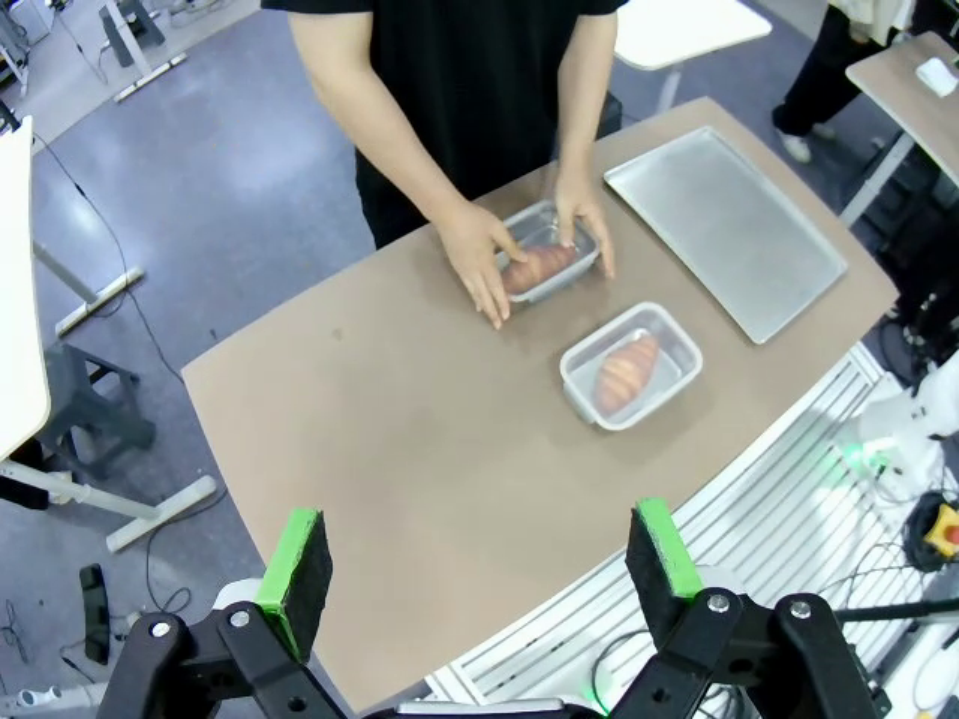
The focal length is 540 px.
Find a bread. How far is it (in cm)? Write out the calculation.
Position in the image: (627, 367)
Edge pixels: (608, 356), (642, 390)
Size in the image = sqrt((642 - 608)^2 + (390 - 356)^2) = 48 px
True size ≈ 6.9 cm
Depth = focal length * true size / size in the image = 540 * 6.9 / 48 = 77.6 cm
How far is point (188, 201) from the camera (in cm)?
206.1
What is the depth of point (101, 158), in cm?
222.4
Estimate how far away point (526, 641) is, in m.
0.770
